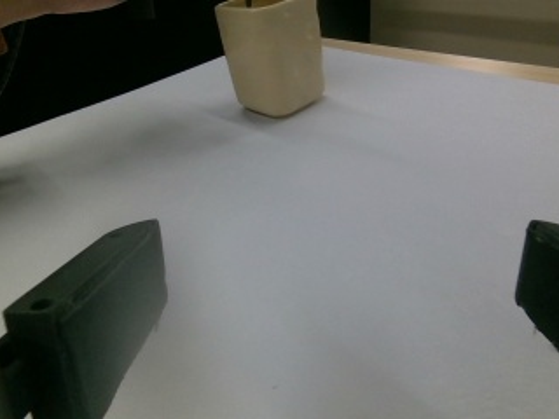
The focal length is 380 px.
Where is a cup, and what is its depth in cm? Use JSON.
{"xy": [269, 28], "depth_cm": 34.6}
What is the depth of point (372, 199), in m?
0.28
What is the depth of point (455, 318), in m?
0.19
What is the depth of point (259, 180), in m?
0.32
